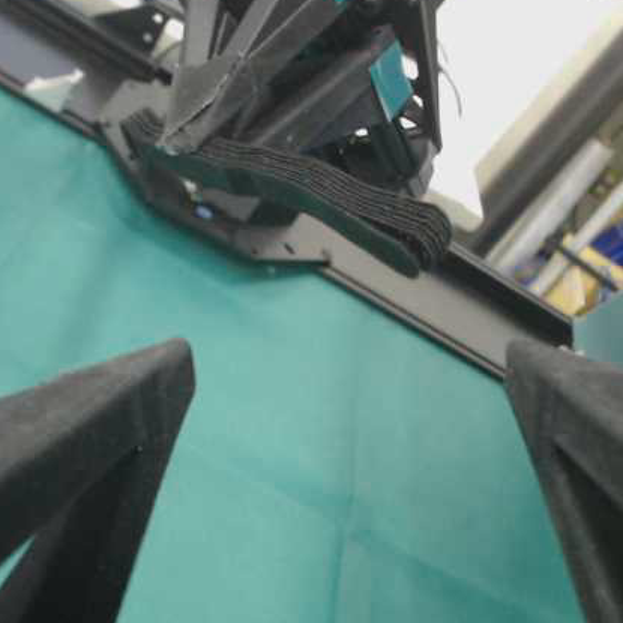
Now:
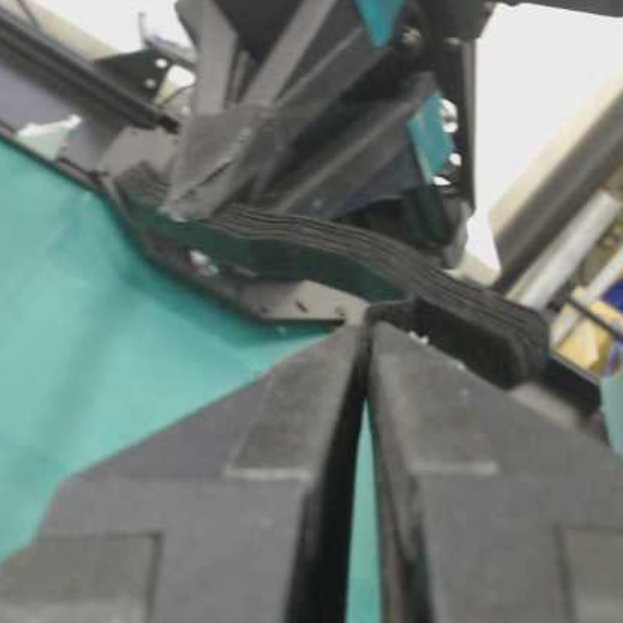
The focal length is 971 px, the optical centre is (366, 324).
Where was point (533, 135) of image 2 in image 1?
[526, 84]
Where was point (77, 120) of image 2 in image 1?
[80, 74]
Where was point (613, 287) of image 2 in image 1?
[602, 234]
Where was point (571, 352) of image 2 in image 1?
[558, 298]
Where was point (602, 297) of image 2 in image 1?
[591, 244]
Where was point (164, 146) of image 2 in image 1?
[161, 96]
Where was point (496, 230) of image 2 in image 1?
[483, 181]
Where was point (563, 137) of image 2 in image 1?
[555, 86]
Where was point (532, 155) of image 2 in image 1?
[524, 104]
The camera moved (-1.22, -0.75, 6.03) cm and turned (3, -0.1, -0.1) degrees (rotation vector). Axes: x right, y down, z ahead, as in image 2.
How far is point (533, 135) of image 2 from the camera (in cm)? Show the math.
Match in image 1: (526, 84)
Lens distortion: small
With the camera's turn undone = (526, 84) rotated by (-3, 0.1, 0.1) degrees = (526, 138)
Disparity in x = 526 - 533 = -7 px, too small to triangulate
Depth ≈ 275.5 cm
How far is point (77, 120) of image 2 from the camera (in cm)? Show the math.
Match in image 1: (80, 74)
Lens distortion: small
With the camera's turn undone = (80, 74) rotated by (-3, 0.1, 0.1) degrees = (86, 127)
Disparity in x = 86 - 77 = 9 px, too small to triangulate
Depth ≈ 75.2 cm
